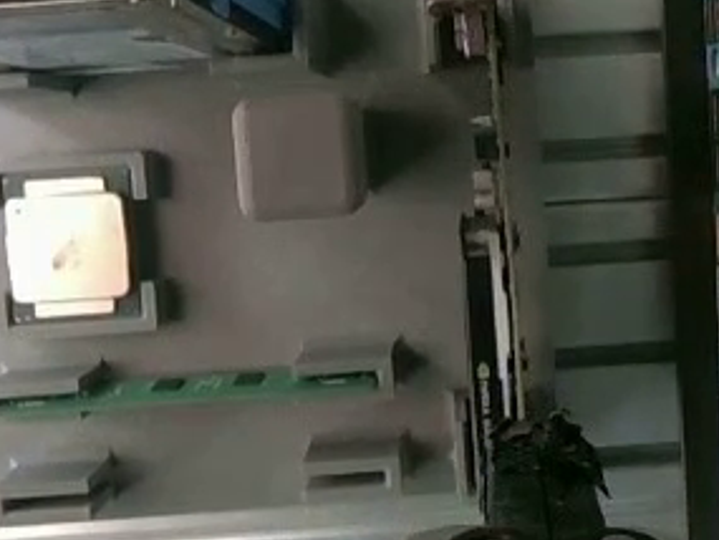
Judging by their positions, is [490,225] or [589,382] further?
[589,382]

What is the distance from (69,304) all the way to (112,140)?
0.06 m

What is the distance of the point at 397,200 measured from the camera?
374 mm

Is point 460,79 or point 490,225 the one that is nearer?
point 490,225

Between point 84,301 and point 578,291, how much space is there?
0.18m

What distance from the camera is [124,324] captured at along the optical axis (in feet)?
1.23

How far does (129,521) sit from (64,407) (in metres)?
0.07

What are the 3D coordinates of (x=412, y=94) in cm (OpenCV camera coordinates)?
(2.0, -6.6, 36.9)

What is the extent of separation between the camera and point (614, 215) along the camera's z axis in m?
0.37

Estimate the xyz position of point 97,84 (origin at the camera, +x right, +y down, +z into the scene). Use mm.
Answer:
(-95, -69, 376)

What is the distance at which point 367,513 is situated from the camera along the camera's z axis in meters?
0.39

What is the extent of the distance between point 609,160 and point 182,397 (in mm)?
177

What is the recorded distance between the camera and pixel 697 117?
0.35m

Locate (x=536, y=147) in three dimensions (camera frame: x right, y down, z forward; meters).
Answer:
(0.067, -0.046, 0.369)

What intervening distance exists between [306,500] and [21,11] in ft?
0.68

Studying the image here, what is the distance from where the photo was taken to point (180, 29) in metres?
0.27

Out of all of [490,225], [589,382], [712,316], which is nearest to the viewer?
[490,225]

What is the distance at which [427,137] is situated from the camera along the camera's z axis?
0.37 meters

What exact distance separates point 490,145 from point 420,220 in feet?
0.27

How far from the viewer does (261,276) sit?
38.1 centimetres

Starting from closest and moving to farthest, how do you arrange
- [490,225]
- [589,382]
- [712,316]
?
[490,225] < [712,316] < [589,382]

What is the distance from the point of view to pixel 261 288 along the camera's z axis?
1.253 ft
